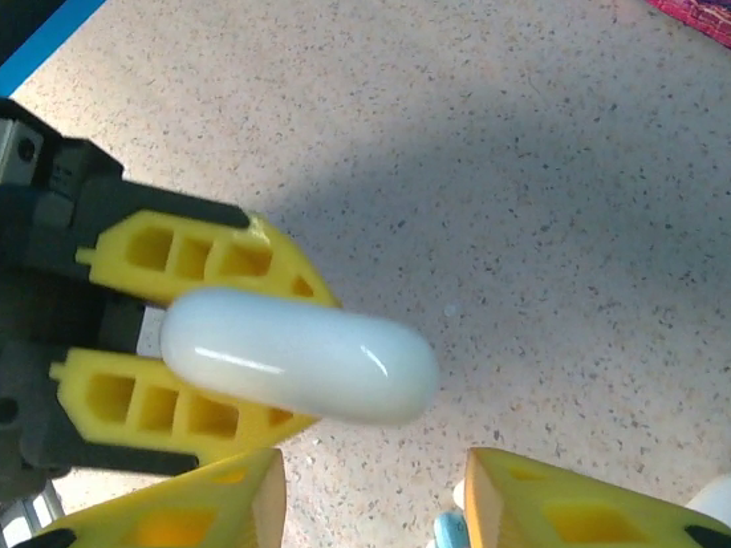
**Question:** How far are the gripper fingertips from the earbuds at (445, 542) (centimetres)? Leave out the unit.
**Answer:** 19.0

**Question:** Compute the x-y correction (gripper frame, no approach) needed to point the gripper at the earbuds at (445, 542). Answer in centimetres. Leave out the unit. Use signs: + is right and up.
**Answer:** 3.7, -15.5

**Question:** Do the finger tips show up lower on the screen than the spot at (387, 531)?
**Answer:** no

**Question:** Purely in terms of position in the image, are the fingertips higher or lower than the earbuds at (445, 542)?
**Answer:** higher

